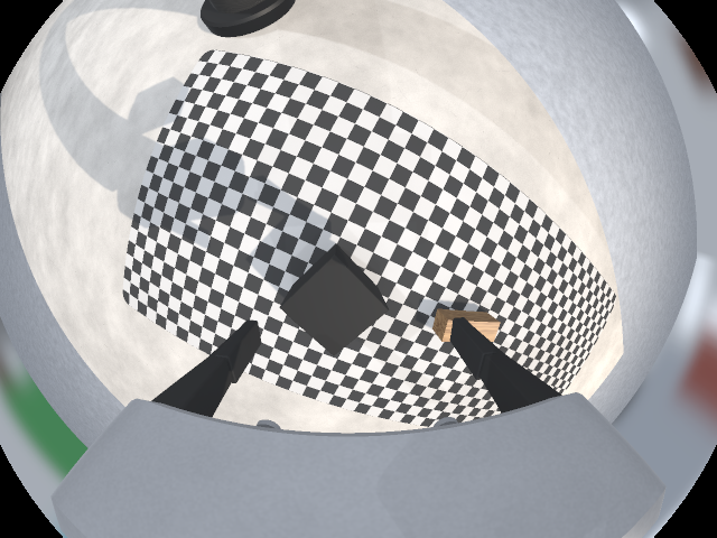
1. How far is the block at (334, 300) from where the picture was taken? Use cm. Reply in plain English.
The depth is 14.4 centimetres.
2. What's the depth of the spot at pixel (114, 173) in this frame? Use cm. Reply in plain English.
14.7 centimetres.
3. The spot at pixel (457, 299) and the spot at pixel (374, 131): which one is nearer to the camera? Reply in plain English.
The spot at pixel (374, 131) is in front.
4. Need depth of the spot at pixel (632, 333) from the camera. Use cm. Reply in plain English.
125.7 centimetres, roughly.
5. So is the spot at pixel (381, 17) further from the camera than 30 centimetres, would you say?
No.
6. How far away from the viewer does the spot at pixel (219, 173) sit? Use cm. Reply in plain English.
16.2 centimetres, roughly.
